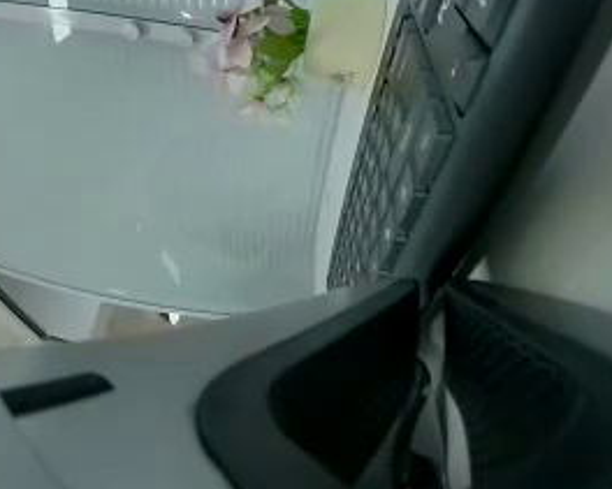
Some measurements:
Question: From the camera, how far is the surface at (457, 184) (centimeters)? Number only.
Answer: 8

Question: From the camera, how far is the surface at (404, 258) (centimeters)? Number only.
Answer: 11

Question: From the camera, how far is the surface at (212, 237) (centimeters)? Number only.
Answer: 103

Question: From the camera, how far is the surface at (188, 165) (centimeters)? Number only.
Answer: 80

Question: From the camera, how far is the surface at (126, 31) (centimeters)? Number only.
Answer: 53

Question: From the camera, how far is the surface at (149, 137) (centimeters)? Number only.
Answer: 74

